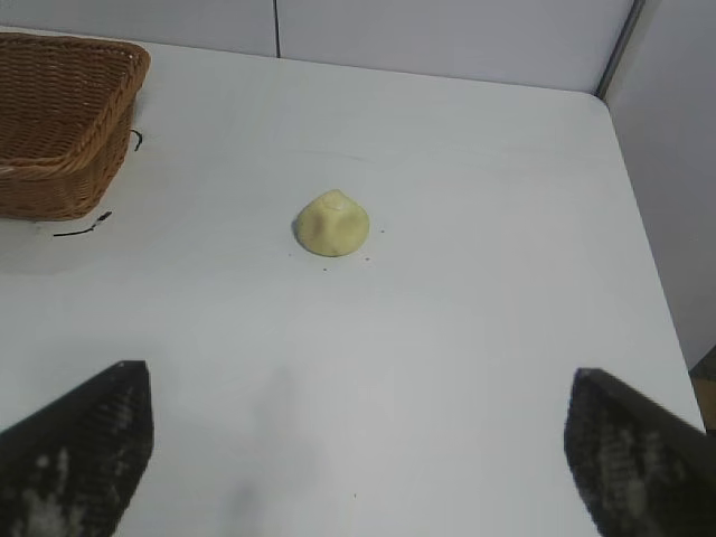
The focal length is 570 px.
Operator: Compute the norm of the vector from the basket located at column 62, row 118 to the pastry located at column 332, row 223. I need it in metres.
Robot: 0.322 m
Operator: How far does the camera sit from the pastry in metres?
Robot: 0.457 m
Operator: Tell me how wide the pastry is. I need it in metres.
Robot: 0.057 m
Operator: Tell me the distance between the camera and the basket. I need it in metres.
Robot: 0.579 m
